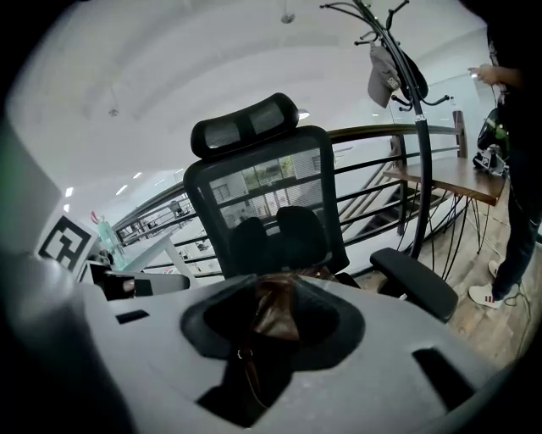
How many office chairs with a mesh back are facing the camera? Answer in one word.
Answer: One
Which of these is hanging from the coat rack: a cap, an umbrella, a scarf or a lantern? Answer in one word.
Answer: Cap
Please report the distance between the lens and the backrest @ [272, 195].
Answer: The distance from the camera to the backrest @ [272, 195] is 39.5 centimetres.
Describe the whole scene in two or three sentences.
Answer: A wide-angle view shows a black mesh office chair with a headrest in front of a dark railing in a bright indoor space. On the right, a coat rack stands near a wooden table, and a person in dark trousers and white shoes is partly in view. The pale surface of the gripper fills the lower part of the picture, with something brown at its middle.
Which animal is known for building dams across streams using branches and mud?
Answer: The beaver
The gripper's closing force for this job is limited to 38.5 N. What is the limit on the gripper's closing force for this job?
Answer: 38.5 N
